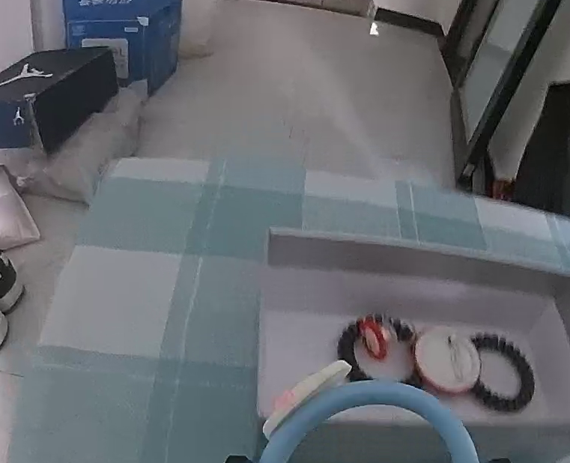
Question: I want to know how far pixel (379, 35) is from the camera.
Answer: Pixel (379, 35) lies at roughly 206 centimeters from the camera.

Question: quick q: pixel (226, 359) under 50 centimeters from the cam?
Answer: Yes.

Question: Can you tell me whether pixel (529, 342) or pixel (273, 32) is closer to the camera?
Answer: Comparing pixel (529, 342) with pixel (273, 32), the nearer to the camera is pixel (529, 342).

Question: Determine whether pixel (435, 77) is positioned at a distance of less than 100 centimeters from the camera.
Answer: No.

Question: Tell me the distance from the viewpoint to pixel (117, 419).
Answer: Pixel (117, 419) sits 21 centimeters from the camera.

